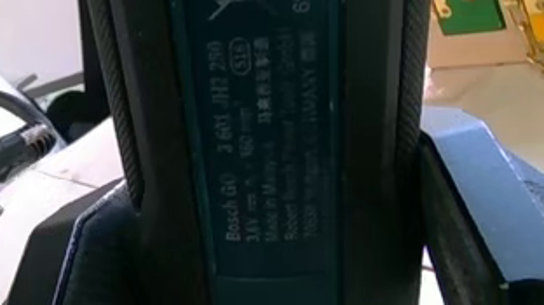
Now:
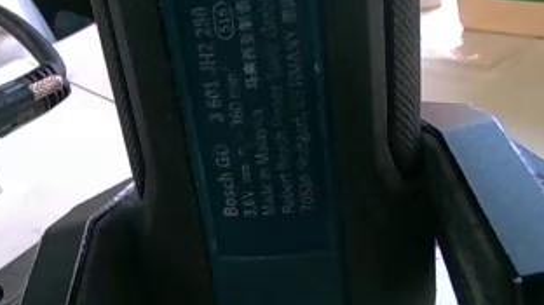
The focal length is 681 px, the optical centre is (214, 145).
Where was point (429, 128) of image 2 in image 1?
on the gripper
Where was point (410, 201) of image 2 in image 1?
on the gripper
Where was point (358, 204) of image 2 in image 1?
on the gripper
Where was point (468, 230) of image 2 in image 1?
on the gripper
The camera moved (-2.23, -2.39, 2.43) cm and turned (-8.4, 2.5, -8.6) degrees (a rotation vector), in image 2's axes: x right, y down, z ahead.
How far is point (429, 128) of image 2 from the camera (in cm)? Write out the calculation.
In image 1: it moves with the camera, so can't triangulate
Estimated depth ≈ 7.6 cm
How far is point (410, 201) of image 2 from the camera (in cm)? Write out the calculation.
In image 1: it moves with the camera, so can't triangulate
Estimated depth ≈ 7.4 cm
